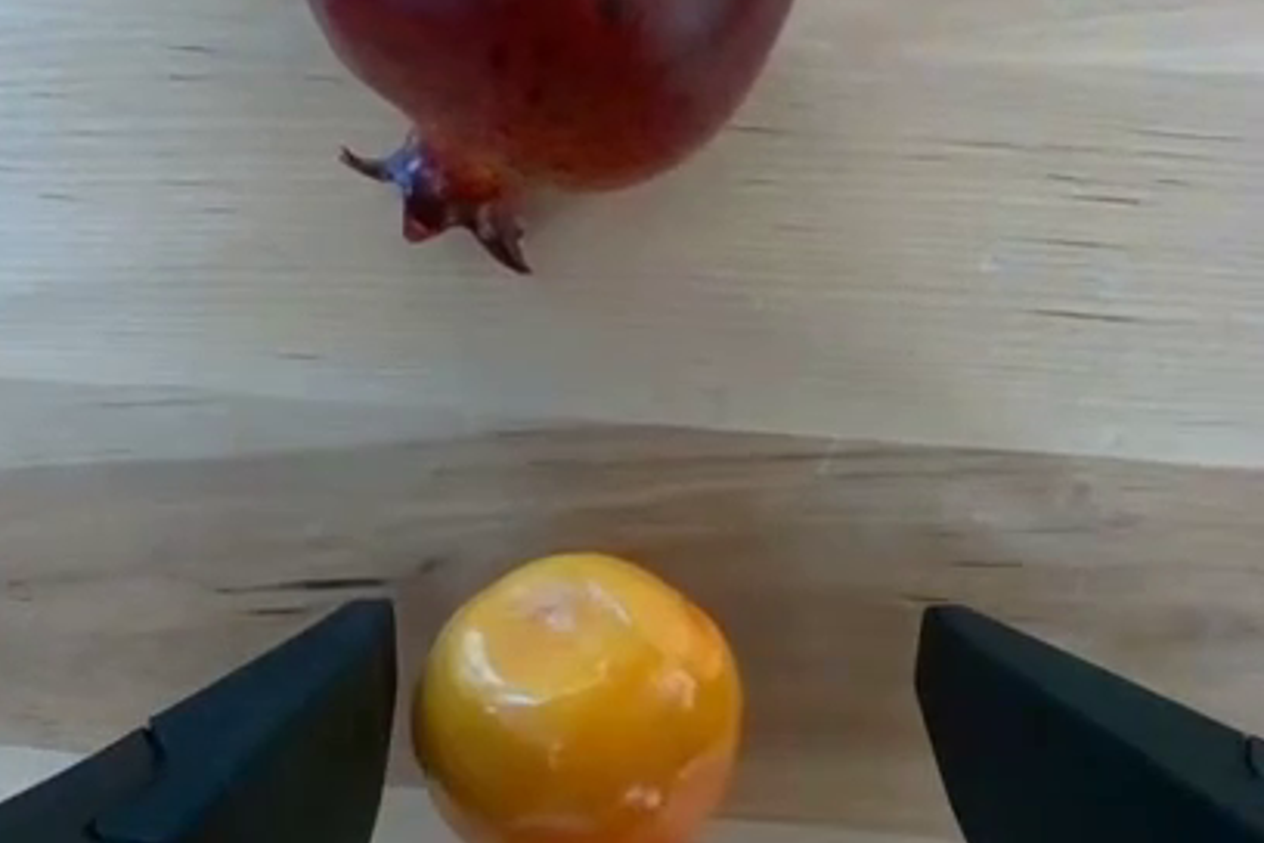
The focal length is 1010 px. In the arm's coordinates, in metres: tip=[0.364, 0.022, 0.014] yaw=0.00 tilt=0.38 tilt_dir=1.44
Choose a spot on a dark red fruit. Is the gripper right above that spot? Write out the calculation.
Dark red fruit: at (553, 38)
Where the gripper would land: (651, 654)
Gap right in the picture ~ -0.012 m
Gap up in the picture ~ 0.054 m
Picture right, in the arm's axes = (cos(yaw), sin(yaw)) = (cos(0.00), sin(0.00)) = (1.000, 0.000)
Picture up, in the arm's axes = (-sin(yaw), cos(yaw)) = (0.000, 1.000)
Move = gap right * picture right + gap up * picture up = -0.012 * (1.000, 0.000) + 0.054 * (0.000, 1.000) = (-0.012, 0.054) m
Goal = tip + move = (0.364, 0.022) + (-0.012, 0.054) = (0.352, 0.076) m
Length of the move = sqrt((-0.012)**2 + 0.054**2) = 0.055 m
Lined up (within 0.02 m)? 0.055 >= 0.02, so no
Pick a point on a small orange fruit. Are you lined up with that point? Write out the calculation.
Small orange fruit: at (577, 711)
Where the gripper would land: (651, 654)
Gap right in the picture ~ -0.010 m
Gap up in the picture ~ -0.003 m
Picture right, in the arm's axes = (cos(yaw), sin(yaw)) = (cos(0.00), sin(0.00)) = (1.000, 0.000)
Picture up, in the arm's axes = (-sin(yaw), cos(yaw)) = (0.000, 1.000)
Move = gap right * picture right + gap up * picture up = -0.010 * (1.000, 0.000) + (-0.003) * (0.000, 1.000) = (-0.010, -0.003) m
Goal = tip + move = (0.364, 0.022) + (-0.010, -0.003) = (0.354, 0.019) m
Length of the move = sqrt((-0.010)**2 + (-0.003)**2) = 0.010 m
Lined up (within 0.02 m)? 0.010 < 0.02, so yes
